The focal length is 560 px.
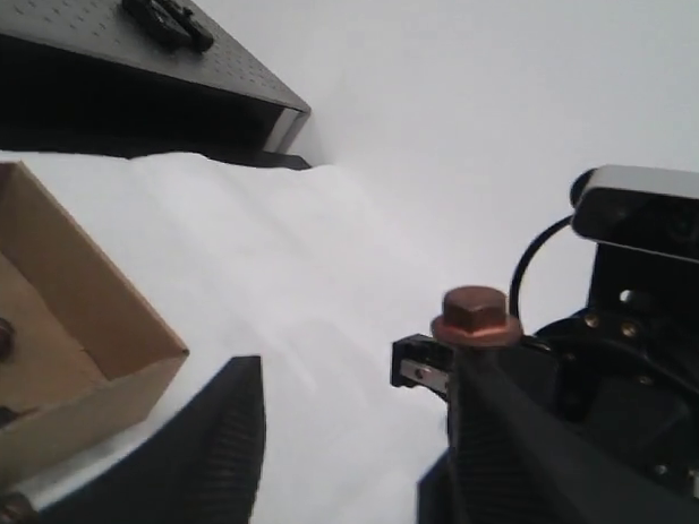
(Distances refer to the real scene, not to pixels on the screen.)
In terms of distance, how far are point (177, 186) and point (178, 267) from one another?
115 millimetres

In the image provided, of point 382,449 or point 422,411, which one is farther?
point 422,411

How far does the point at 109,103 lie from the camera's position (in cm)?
51.9

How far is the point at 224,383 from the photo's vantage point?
0.102 metres

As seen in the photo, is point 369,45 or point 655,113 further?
point 369,45

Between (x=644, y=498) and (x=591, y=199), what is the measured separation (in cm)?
13.3

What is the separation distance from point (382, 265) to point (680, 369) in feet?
1.607

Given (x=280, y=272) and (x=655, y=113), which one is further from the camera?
(x=655, y=113)

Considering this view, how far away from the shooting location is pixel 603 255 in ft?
0.648

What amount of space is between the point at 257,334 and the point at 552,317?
422 mm

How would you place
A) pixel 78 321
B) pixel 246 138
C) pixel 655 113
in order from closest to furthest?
1. pixel 78 321
2. pixel 655 113
3. pixel 246 138

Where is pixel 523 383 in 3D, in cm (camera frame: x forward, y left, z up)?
(18.2, -5.6, -3.9)

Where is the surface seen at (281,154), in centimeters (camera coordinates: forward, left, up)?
(78.9, 9.7, 15.3)

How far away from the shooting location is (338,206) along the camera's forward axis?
2.357 ft

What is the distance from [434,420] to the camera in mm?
466

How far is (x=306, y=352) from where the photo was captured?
0.427 m

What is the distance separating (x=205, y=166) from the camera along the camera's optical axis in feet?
1.815

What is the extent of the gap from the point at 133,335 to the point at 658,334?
0.769 ft

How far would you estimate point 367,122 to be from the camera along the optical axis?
2.544 feet

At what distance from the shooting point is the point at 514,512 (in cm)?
8.0

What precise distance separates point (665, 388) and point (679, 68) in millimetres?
555

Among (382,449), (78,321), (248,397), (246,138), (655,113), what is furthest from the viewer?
(246,138)

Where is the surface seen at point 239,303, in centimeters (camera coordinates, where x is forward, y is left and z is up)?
(42.3, 8.3, -3.2)
